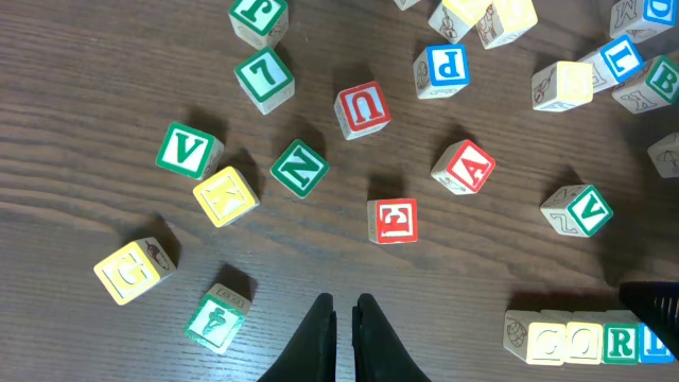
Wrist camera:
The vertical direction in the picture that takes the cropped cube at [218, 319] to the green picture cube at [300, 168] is up.
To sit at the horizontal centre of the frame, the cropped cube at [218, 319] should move right.
